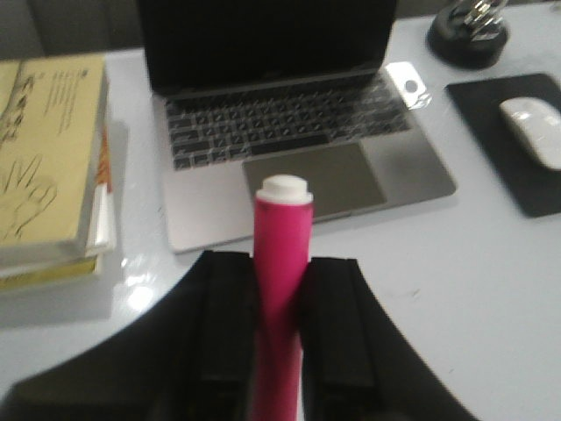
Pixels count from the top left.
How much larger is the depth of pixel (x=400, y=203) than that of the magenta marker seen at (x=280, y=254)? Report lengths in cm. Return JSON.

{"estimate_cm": 34.3}

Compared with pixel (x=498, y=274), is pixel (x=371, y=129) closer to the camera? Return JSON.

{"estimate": false}

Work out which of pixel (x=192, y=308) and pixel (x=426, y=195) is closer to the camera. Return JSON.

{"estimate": "pixel (x=192, y=308)"}

